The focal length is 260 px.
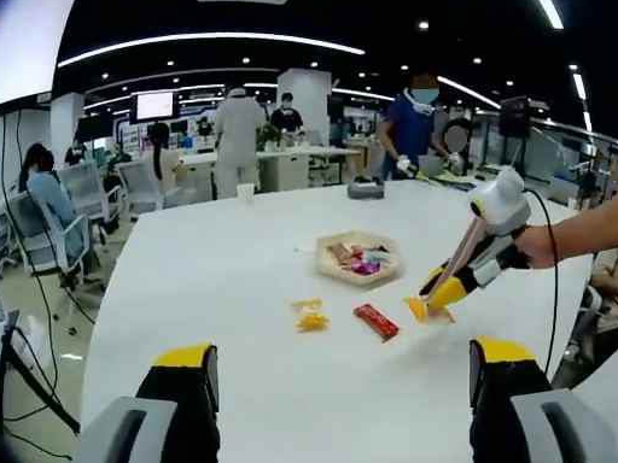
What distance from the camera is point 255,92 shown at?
5844 millimetres

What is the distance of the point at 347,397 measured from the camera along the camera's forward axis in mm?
268

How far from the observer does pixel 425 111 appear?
154.7cm

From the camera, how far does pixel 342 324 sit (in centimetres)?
39.6

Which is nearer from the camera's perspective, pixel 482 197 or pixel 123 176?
pixel 482 197

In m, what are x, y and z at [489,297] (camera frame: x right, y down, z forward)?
(0.368, 0.141, 0.420)

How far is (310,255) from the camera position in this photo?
62.2 cm

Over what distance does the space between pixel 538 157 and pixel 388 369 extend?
633.4 cm

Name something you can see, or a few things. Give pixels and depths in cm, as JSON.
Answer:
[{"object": "packet", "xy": [417, 308], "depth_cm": 28.9}, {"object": "tray", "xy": [330, 273], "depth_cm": 51.9}]

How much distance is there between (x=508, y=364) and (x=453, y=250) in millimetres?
644

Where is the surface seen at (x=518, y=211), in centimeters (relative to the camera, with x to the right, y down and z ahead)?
(24.8, -2.3, 23.0)

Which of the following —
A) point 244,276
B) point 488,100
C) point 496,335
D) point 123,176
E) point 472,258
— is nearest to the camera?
point 472,258

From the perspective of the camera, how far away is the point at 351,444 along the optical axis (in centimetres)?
20.5

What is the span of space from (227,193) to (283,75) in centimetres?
449.4

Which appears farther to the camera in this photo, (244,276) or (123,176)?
(123,176)

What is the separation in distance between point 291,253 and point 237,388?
0.39 metres

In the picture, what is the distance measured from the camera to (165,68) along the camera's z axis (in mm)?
4026

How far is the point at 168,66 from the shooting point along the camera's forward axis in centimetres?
400.7
